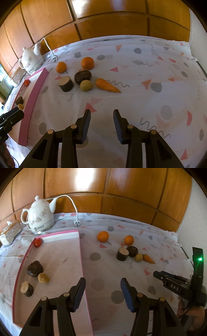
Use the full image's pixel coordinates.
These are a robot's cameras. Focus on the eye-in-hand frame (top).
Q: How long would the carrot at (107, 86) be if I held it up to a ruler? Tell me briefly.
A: It comes to about 5.7cm.
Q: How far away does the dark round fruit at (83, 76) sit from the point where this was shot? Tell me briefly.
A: Looks like 18.3cm.
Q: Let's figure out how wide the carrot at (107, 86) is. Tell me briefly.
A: I'd say 1.7cm.
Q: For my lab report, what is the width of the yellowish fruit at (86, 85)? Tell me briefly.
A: Just about 2.7cm.
